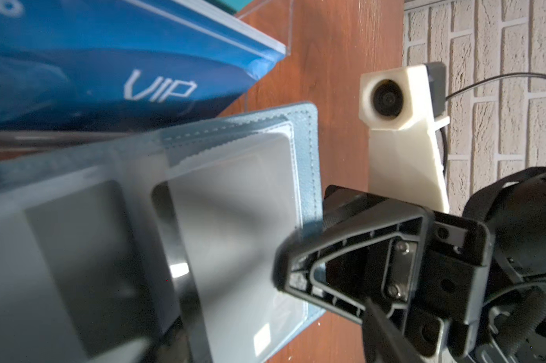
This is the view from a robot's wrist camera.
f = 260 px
Input: Hit the blue VIP card near 157,86 from its left side, as seen in the image: would it move toward the picture's middle?
Output: Yes.
Input: If this photo were mirrored left to right, would the blue VIP card near 157,86 end up on the left half?
Output: No.
